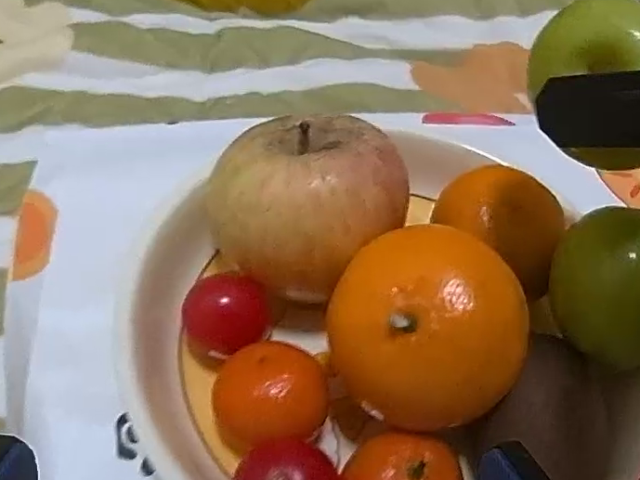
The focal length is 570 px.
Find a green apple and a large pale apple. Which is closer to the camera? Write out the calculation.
Green apple: pixel (621, 284), depth: about 15.3 cm
Large pale apple: pixel (307, 201), depth: about 17.3 cm
Comparison: 15.3 < 17.3
Closer: green apple
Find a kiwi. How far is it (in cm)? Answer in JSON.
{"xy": [552, 423], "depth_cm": 15.5}
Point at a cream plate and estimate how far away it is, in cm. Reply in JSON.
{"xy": [152, 312], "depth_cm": 19.8}
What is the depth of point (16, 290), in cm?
22.3
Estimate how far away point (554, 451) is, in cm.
15.2
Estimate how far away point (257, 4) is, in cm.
73.2
